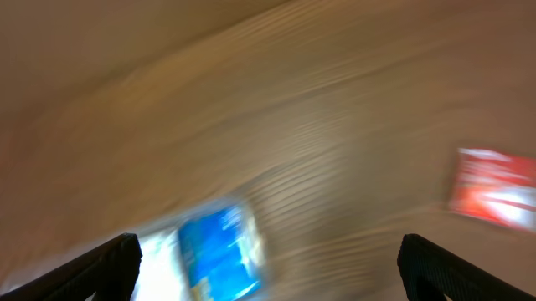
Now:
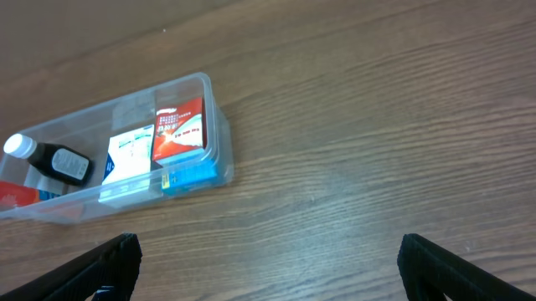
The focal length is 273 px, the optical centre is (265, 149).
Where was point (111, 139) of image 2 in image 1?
hidden
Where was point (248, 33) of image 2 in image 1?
[244, 81]
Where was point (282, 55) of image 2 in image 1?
[294, 114]
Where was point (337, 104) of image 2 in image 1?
[367, 180]
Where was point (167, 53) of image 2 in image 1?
[145, 109]
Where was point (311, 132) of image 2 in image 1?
[346, 215]
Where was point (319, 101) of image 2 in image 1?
[347, 176]
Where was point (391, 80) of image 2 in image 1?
[419, 148]
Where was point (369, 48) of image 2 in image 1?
[391, 105]
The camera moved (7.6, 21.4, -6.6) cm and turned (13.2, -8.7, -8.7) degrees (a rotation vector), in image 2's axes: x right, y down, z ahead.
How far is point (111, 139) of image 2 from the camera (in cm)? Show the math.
Match in image 1: hidden, so can't triangulate
Estimated depth: about 42.6 cm
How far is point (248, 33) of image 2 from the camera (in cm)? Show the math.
Match in image 1: (244, 81)
Lens distortion: small
With the camera's turn undone = (244, 81) rotated by (-13.2, 8.7, 8.7) degrees = (291, 146)
Parallax in y = 146 - 33 = 113 px
Pixels from centre = 146 - 149 = -3 px
Depth = (focal length * move down - pixels from centre * move ahead) / parallax = (273 * 21.4 - (-3) * (-6.6)) / 113 = (5842.2 - 19.8) / 113 = 5822.4 / 113 = 51.5 cm
